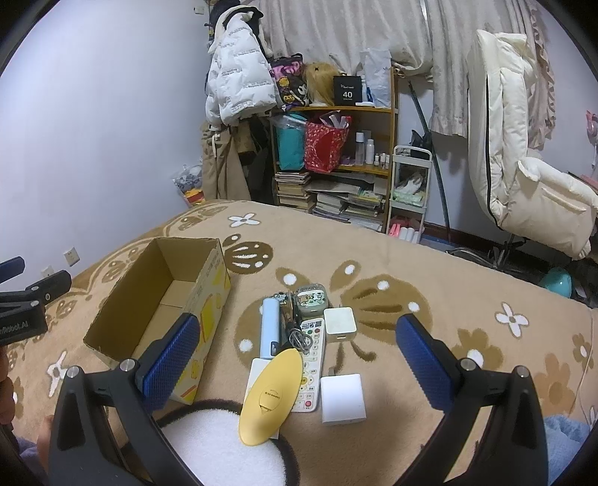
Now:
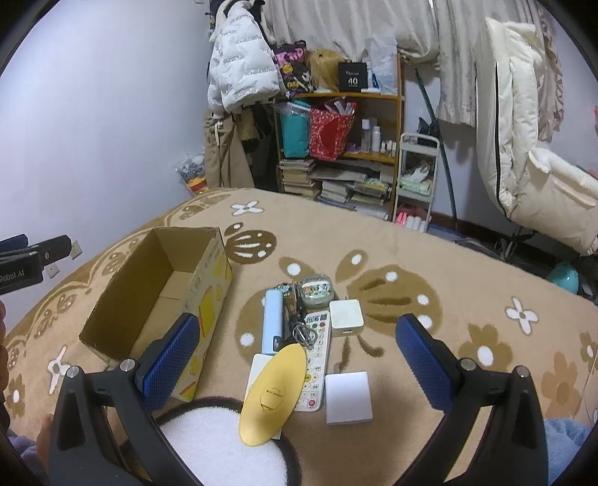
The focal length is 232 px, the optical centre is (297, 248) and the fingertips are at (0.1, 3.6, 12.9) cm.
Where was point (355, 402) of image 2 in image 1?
[350, 403]
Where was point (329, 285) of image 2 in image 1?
[323, 293]
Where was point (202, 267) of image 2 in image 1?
[203, 276]
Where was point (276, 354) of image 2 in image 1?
[274, 358]
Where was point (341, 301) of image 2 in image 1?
[335, 308]
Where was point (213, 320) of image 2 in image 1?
[213, 327]
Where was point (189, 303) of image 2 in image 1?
[191, 311]
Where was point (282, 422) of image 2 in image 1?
[280, 422]
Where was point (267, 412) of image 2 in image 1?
[265, 412]
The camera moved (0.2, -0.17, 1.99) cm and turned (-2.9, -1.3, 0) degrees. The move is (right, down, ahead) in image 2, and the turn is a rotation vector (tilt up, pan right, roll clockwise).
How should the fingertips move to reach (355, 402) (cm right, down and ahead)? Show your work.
Match in image 1: (350, 403)
Lens distortion: large, but it mostly cancels out here
Without the rotation = (350, 403) rotated by (2.9, 1.3, 0) degrees = (354, 387)
Shift in y = 387 - 402 = -15 px
Pixels from centre = 387 - 248 = 139 px
Depth = (focal length × move down - pixels from centre × move ahead) / shift = (232 × (-0.17) - 139 × 1.99) / (-15) = (-39.44 - 276.61) / (-15) = -316.05 / (-15) = 21.1 cm
Right of the camera ≈ 6.5 cm
Down from the camera ≈ 17.2 cm
From the fingertips = (right, down, depth) - fingertips = (6.5, 17.2, 21.1) - (0.1, 3.6, 12.9) = (6.4, 13.6, 8.2) cm
Between the fingers? no
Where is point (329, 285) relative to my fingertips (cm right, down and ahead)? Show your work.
Match in image 1: (323, 293)
Lens distortion: small
Without the rotation = (323, 293) rotated by (2.9, 1.3, 0) degrees = (328, 281)
Shift in y = 281 - 285 = -4 px, too small to triangulate
Depth ≈ 36.6 cm
Right of the camera = (x - centre x) × depth / focal length = (329 - 297) × 36.6 / 232 = 5.0 cm
Down from the camera = (y - centre y) × depth / focal length = (285 - 248) × 36.6 / 232 = 5.8 cm
From the fingertips = (right, down, depth) - fingertips = (5.0, 5.8, 36.6) - (0.1, 3.6, 12.9) = (4.9, 2.2, 23.7) cm
Between the fingers? no
